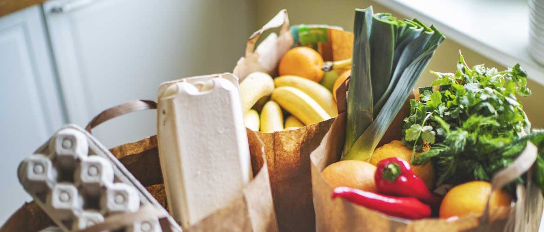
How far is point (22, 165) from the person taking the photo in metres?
0.55

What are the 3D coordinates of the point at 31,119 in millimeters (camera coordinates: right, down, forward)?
(-705, 10, 1301)

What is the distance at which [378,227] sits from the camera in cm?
56

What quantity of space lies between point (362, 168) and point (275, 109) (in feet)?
1.08

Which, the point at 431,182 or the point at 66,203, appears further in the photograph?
the point at 431,182

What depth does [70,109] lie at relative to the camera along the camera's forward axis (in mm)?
1396

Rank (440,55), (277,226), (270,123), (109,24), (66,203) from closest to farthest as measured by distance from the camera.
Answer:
1. (66,203)
2. (277,226)
3. (270,123)
4. (440,55)
5. (109,24)

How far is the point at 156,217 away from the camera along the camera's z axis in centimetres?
58

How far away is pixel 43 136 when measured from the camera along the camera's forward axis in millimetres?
1359

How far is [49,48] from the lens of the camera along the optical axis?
1.29 metres

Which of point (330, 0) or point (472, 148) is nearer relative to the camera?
point (472, 148)

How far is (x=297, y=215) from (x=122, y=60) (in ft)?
3.03

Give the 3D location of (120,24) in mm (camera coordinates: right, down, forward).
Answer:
(-487, -294, 1427)

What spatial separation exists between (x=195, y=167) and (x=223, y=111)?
0.30ft

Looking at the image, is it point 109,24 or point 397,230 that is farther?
point 109,24

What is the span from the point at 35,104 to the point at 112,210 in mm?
900

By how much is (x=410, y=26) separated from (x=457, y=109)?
15 cm

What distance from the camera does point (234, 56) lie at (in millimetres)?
1834

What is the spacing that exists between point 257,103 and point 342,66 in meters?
0.22

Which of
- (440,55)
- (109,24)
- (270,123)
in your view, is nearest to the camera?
(270,123)

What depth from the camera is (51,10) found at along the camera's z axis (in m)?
1.24

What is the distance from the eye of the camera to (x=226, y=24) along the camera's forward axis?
175 centimetres

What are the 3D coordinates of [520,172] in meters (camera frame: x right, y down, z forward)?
(0.29, 0.07, 0.51)
